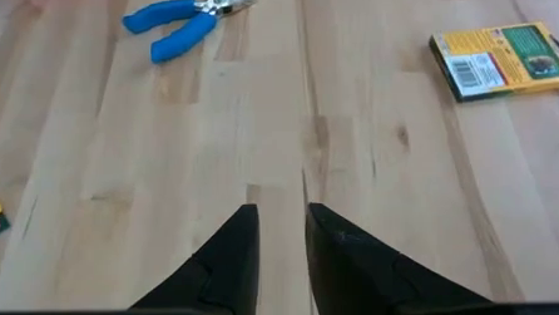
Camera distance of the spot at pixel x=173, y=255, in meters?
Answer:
roughly 0.292 meters
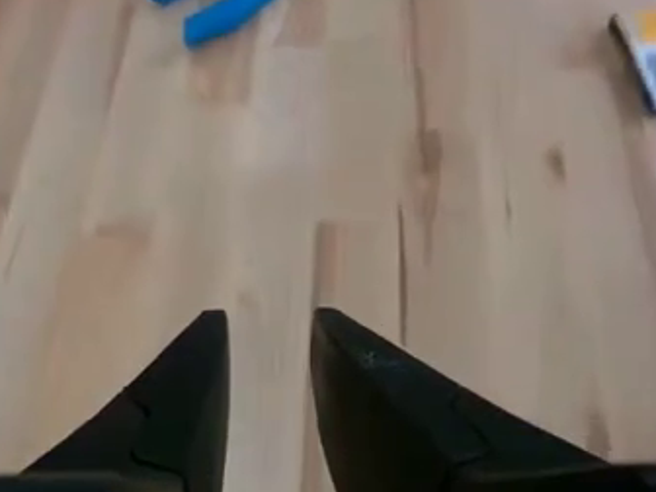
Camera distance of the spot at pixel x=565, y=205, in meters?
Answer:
roughly 0.359 meters
